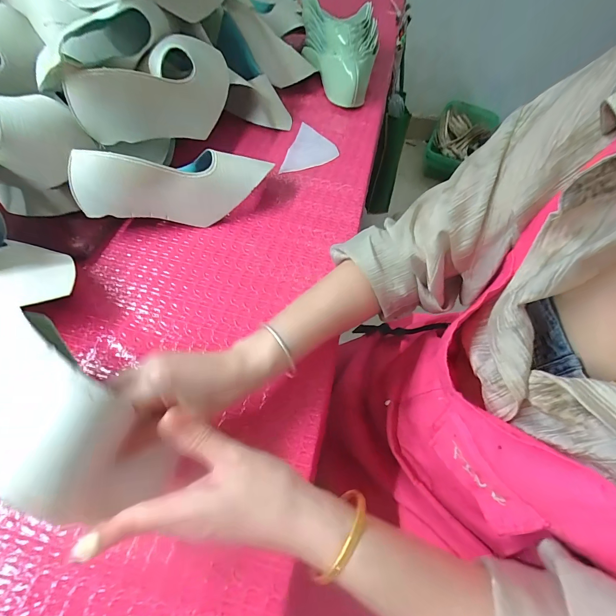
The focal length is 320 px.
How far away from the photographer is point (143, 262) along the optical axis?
0.418m

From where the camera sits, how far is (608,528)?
0.184 metres

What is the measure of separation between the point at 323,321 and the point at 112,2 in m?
0.533

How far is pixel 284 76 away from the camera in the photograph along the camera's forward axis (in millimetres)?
685

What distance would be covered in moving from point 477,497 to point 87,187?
53.4 centimetres

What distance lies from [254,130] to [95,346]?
17.08 inches

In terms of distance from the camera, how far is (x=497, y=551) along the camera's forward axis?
0.317 metres

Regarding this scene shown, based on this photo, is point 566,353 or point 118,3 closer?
point 566,353

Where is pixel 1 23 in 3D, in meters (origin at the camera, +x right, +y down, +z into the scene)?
(-0.419, -0.388, 0.433)

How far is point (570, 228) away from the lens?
0.603ft

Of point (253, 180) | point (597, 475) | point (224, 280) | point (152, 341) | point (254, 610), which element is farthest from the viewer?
point (253, 180)

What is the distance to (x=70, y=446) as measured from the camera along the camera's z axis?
185mm

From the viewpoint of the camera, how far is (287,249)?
0.432 meters

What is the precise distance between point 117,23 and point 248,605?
681mm

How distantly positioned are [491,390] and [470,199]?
145 mm

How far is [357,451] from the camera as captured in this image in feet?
1.604

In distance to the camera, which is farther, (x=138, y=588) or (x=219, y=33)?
(x=219, y=33)

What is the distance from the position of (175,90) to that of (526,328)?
498 mm

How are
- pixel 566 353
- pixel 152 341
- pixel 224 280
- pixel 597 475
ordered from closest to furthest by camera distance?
pixel 597 475 → pixel 566 353 → pixel 152 341 → pixel 224 280

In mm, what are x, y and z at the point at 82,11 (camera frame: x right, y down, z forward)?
(-327, -429, 460)

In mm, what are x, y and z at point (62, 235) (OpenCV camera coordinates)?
(-320, -94, 414)

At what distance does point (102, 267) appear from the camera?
411 millimetres

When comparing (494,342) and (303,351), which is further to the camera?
(303,351)
